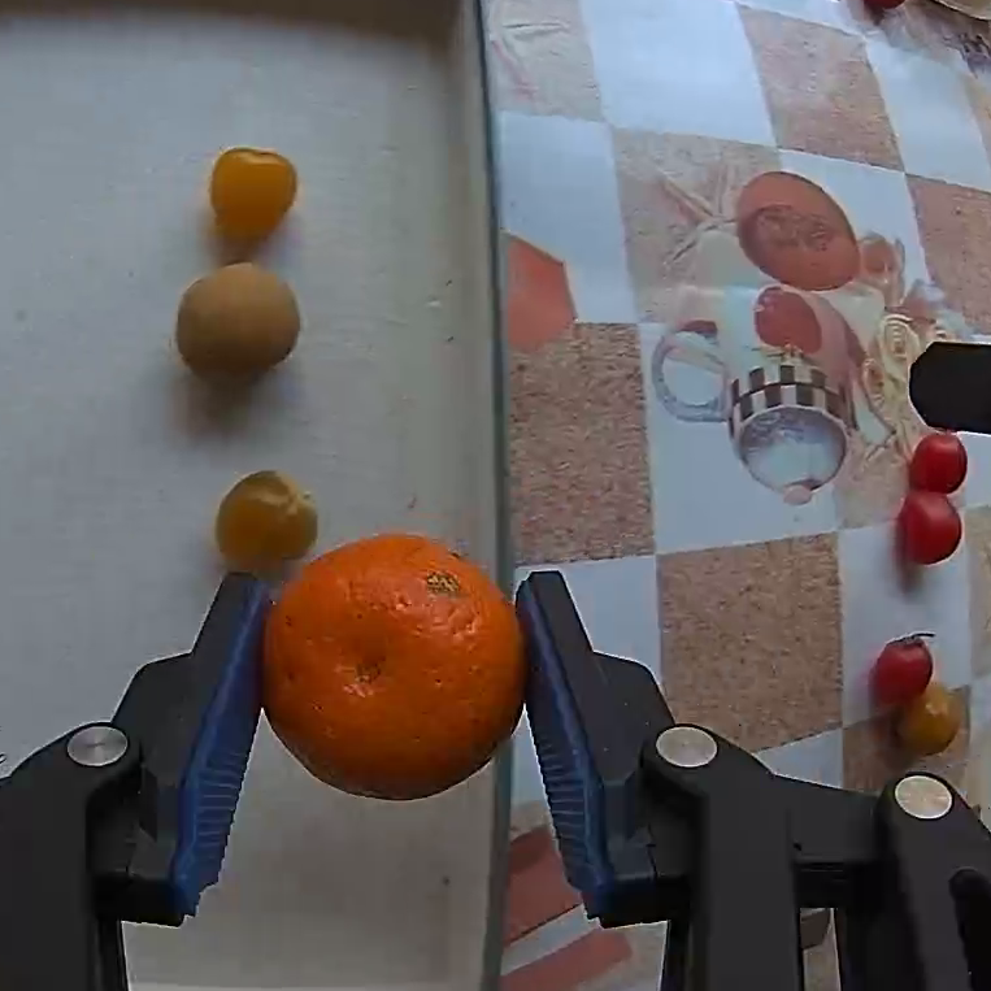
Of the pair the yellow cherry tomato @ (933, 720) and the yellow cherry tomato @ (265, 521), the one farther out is the yellow cherry tomato @ (933, 720).
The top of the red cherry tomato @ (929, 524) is 0.019 m above the table.
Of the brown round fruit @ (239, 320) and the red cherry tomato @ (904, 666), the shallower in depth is the brown round fruit.
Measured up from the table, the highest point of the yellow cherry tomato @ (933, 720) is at 0.019 m.
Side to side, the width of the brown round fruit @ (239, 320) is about 0.027 m.
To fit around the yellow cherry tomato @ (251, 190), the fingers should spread 0.020 m.
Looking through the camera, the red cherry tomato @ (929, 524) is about 0.204 m away.
